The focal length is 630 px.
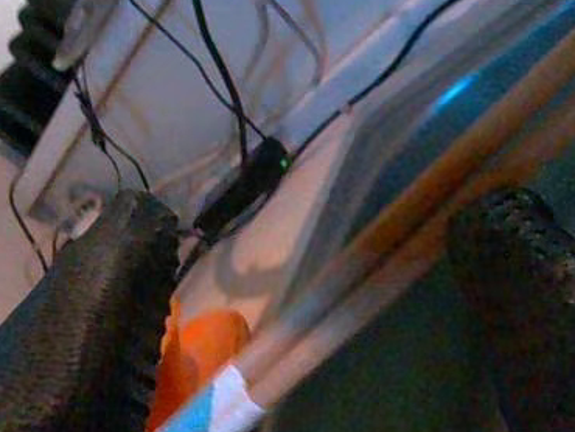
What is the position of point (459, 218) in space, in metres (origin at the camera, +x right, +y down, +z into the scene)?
(0.027, 0.000, 0.098)

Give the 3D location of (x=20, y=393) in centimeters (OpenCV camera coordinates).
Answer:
(-2.6, 1.7, 6.2)

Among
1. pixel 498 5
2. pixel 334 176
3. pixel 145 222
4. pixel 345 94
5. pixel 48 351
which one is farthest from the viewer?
pixel 345 94

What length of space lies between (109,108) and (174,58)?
0.464 ft

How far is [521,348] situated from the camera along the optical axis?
0.270 ft

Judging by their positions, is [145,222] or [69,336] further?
[145,222]

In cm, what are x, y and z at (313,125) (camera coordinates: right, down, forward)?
(2.6, -9.1, 61.4)

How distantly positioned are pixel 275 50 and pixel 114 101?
22.9 centimetres

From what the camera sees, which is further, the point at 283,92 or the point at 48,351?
the point at 283,92

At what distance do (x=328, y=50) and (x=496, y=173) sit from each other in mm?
476

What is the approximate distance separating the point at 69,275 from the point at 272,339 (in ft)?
0.155

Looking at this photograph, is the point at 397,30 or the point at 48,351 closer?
the point at 48,351

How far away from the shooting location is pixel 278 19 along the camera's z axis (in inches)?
21.37

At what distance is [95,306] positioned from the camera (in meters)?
0.073

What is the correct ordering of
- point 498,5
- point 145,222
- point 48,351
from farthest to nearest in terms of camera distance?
point 498,5, point 145,222, point 48,351

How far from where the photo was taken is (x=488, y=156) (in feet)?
0.346

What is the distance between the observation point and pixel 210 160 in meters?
0.716

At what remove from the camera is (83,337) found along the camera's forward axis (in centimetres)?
6.8

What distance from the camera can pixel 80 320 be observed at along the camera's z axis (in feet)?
0.229

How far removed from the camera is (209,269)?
0.645 m

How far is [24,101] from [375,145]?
0.584 metres

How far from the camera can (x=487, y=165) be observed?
0.105 m

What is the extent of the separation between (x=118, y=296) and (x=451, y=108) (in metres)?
0.380
